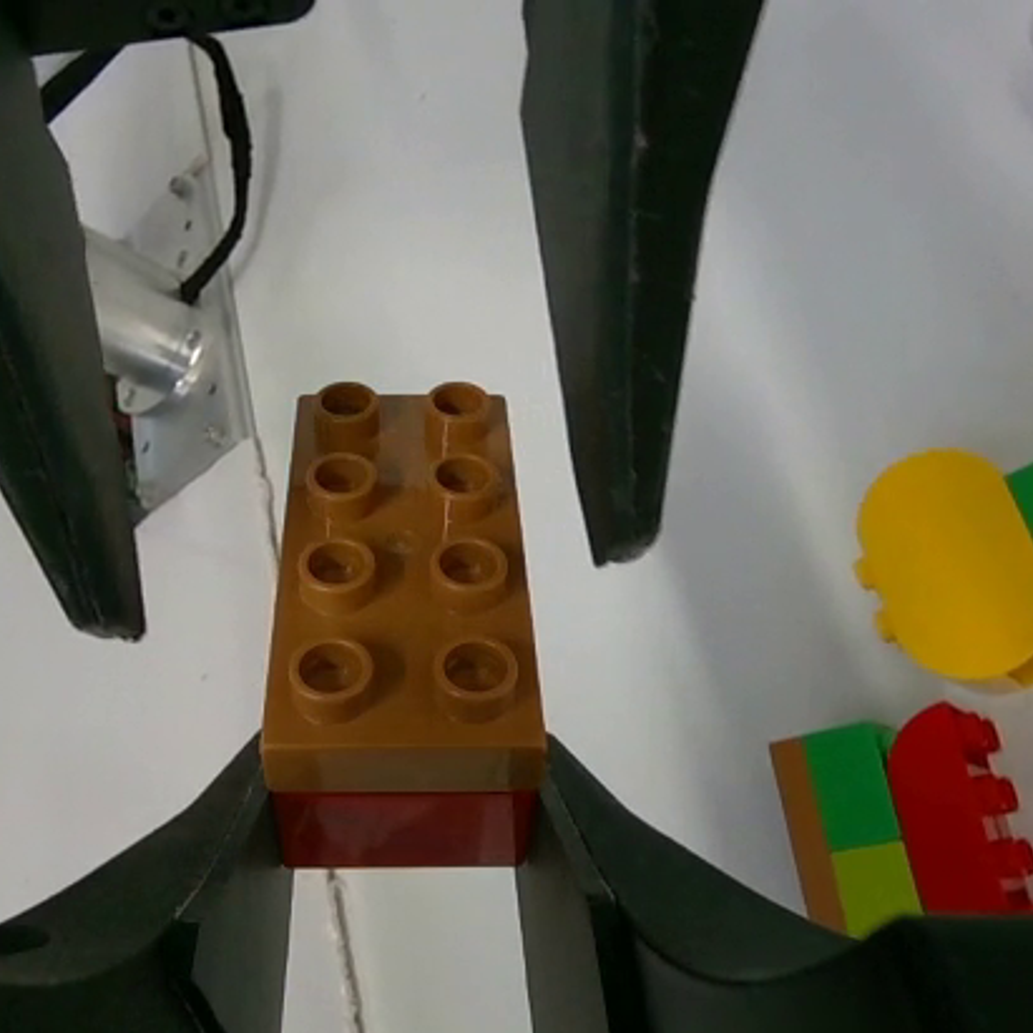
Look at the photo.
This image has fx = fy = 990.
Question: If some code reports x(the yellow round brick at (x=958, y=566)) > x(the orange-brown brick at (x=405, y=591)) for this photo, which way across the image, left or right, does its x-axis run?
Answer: right

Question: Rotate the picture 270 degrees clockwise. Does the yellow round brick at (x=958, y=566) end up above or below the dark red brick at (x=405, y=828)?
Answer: above

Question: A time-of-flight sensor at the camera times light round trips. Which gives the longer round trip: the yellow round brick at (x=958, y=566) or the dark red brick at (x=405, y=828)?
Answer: the yellow round brick

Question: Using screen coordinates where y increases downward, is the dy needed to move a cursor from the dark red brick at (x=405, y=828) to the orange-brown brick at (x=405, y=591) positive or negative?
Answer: negative

